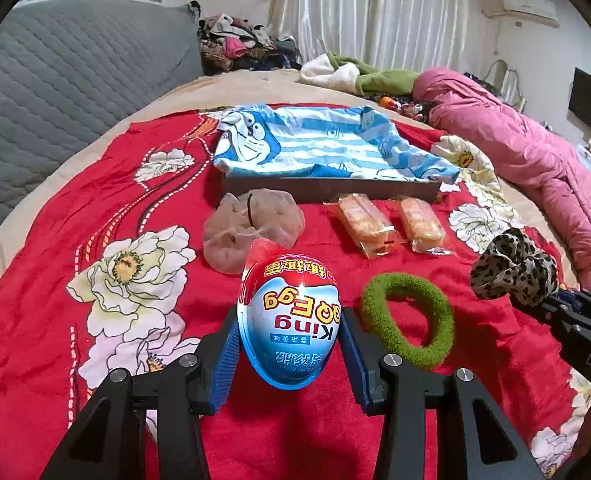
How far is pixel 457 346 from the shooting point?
155 millimetres

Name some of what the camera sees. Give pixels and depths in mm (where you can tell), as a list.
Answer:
- blue cartoon cloth (329, 147): 417 mm
- green hair ring (409, 322)
- beige sheer scrunchie (253, 226): 206 mm
- grey quilted headboard (57, 78)

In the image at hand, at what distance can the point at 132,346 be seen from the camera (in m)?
0.139

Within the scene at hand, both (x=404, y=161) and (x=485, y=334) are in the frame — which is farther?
(x=404, y=161)

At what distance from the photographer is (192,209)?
261 millimetres

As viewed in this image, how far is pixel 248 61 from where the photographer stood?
1452mm

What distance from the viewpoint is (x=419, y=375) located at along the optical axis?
0.066 meters

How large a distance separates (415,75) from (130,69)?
1.142m

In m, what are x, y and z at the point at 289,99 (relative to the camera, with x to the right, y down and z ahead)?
(-0.018, -0.454, 0.710)

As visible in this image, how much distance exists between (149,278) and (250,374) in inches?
4.48

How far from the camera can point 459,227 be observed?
0.281 metres

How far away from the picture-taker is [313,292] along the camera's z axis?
102mm

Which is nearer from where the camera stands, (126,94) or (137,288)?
(137,288)

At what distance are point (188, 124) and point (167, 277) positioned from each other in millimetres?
420

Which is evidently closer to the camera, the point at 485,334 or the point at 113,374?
the point at 113,374

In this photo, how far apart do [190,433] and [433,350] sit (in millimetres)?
152

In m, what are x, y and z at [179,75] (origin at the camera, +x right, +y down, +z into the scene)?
(-0.624, -0.902, 1.018)

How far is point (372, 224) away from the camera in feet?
0.754
